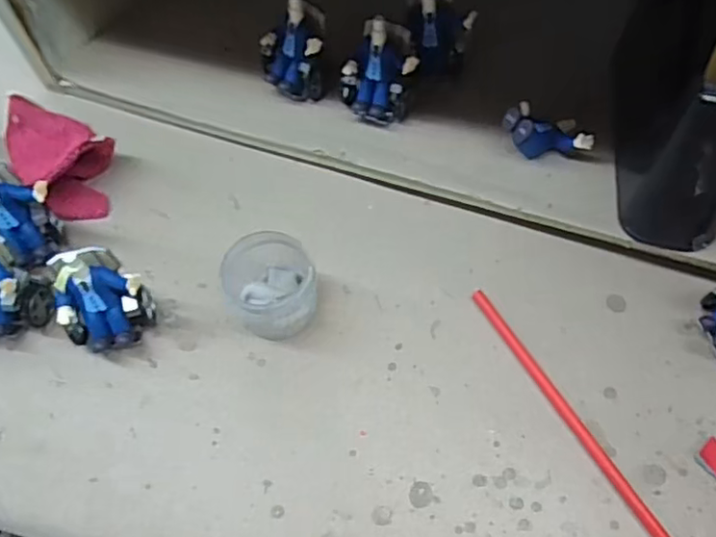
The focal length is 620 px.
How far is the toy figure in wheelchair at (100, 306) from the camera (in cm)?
35.6
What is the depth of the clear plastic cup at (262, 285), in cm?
38.0
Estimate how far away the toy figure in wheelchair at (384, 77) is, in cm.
42.1
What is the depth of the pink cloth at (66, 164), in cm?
41.6
